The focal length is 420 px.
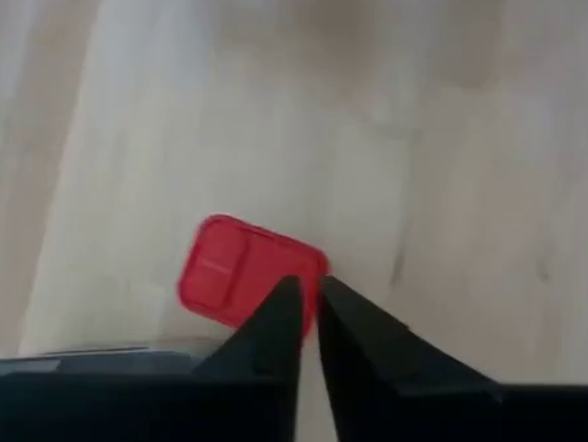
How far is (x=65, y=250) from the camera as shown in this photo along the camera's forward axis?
0.898ft

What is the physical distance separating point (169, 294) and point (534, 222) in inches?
9.34

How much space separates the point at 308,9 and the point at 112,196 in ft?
0.614

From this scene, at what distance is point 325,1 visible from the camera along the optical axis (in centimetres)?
29.3

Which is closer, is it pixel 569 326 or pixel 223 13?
pixel 569 326

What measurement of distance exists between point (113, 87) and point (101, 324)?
0.164 metres

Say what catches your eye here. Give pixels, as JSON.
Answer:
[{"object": "red-capped spice block", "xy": [249, 269]}]

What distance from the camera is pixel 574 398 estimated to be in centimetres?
3.6

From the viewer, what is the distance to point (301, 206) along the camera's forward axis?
0.910 ft

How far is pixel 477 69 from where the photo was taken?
287 mm

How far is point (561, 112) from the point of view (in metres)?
0.284

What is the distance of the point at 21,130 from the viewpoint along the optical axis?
283mm

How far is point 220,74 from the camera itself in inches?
11.30

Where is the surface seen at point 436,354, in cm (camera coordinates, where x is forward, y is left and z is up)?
(6.7, -2.2, -2.1)

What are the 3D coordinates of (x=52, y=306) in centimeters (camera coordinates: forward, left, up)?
(27.0, 16.3, -5.8)

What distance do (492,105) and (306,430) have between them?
24.0 cm

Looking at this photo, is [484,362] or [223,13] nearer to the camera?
[484,362]
